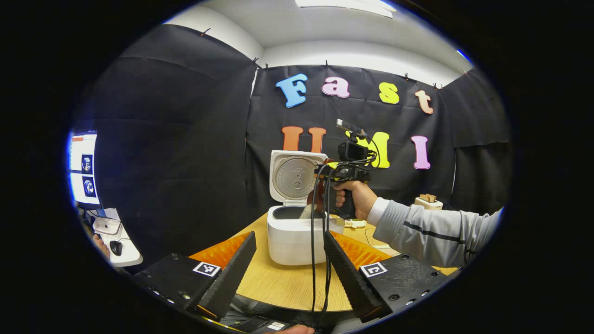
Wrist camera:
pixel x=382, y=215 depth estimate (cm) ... 24
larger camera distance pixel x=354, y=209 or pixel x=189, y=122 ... pixel x=189, y=122
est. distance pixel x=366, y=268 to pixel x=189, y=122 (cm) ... 90
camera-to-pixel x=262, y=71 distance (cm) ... 104
